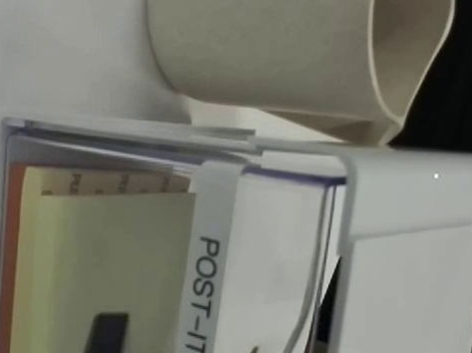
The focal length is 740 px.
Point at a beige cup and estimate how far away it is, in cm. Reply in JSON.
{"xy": [268, 12], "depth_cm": 26.4}
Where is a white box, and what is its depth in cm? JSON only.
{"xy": [411, 312], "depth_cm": 22.1}
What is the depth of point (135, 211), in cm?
26.8
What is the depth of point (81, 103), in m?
0.287
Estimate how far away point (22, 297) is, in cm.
25.2
